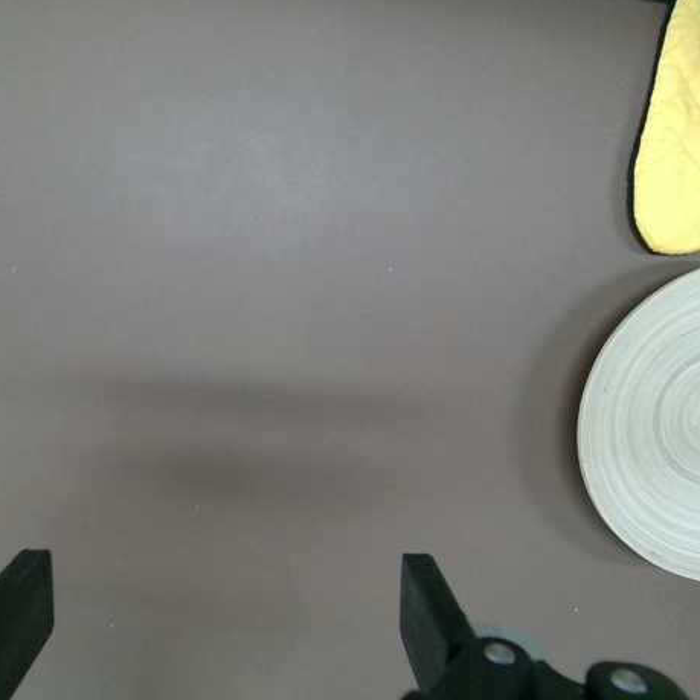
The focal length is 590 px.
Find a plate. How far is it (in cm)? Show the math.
Pixel: (664, 418)
Edges: (664, 287), (664, 568)
Size in the image = 568 − 287 = 281 px
True size ≈ 26.3 cm
Distance from the camera = focal length × true size / size in the image = 590 × 26.3 / 281 = 55.2 cm
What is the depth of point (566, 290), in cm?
53.9
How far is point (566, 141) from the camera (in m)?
0.52
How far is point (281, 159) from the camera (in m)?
0.53
